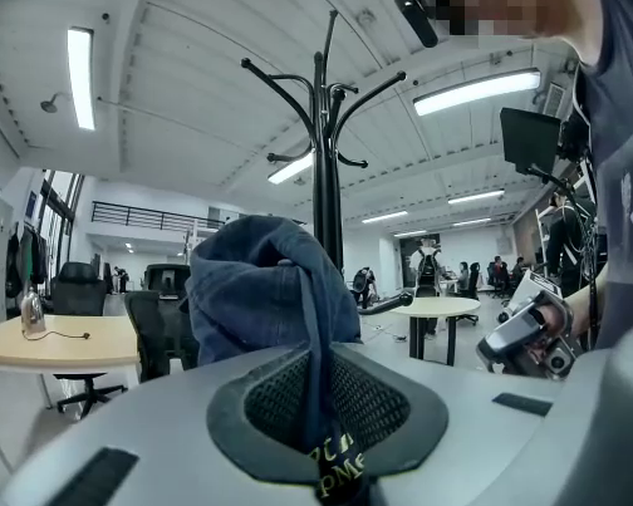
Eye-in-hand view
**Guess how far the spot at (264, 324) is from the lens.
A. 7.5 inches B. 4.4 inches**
B.

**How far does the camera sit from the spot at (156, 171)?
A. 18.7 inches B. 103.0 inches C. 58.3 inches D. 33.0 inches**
B.

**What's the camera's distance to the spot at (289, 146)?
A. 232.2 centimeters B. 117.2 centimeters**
A.

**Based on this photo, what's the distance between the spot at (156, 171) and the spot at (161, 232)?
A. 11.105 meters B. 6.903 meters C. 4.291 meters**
C.

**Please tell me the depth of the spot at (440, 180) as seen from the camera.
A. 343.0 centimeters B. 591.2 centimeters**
A.

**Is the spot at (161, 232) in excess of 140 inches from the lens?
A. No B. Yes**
B.

